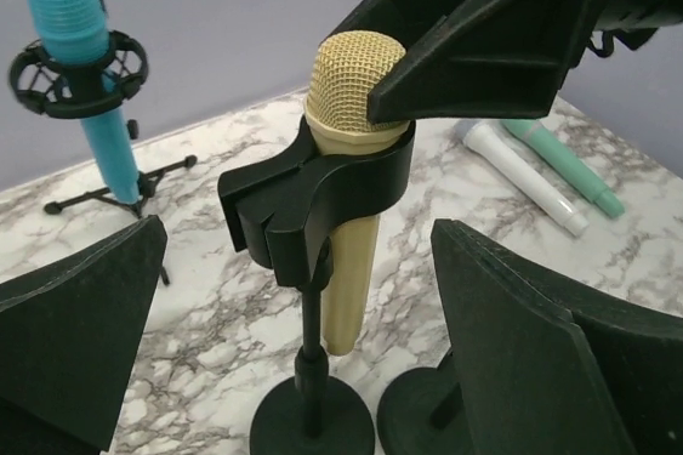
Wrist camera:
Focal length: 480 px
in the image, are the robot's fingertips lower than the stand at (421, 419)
No.
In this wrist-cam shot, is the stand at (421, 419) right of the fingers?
Yes.
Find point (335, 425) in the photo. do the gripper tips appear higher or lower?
Higher.
